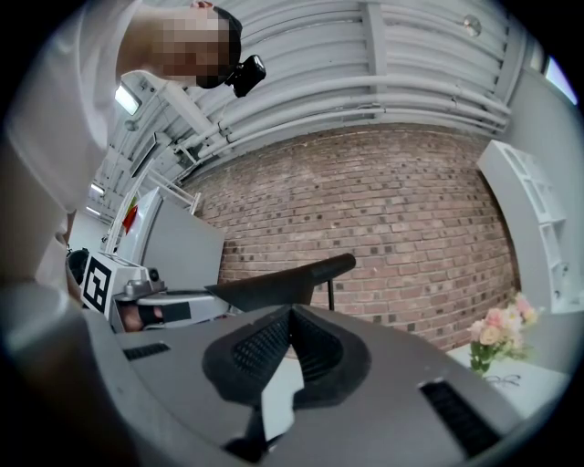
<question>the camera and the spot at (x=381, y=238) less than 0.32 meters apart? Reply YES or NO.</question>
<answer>NO</answer>
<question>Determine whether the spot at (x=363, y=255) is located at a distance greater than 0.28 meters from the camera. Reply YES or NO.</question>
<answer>YES</answer>
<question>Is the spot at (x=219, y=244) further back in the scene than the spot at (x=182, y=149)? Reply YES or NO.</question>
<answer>NO</answer>
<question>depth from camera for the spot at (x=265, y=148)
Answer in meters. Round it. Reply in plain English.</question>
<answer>Relative to the camera, the spot at (x=265, y=148) sits at a depth of 1.34 meters.</answer>
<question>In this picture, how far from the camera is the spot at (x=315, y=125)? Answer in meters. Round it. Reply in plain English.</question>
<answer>Along the camera's viewing axis, the spot at (x=315, y=125) is 1.23 meters out.</answer>
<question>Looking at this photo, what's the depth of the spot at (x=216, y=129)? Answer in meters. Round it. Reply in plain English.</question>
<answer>The distance between the lens and the spot at (x=216, y=129) is 1.08 meters.</answer>
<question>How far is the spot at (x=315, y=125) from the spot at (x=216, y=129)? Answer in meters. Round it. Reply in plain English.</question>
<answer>The segment joining the spot at (x=315, y=125) and the spot at (x=216, y=129) has a length of 1.00 meters.</answer>
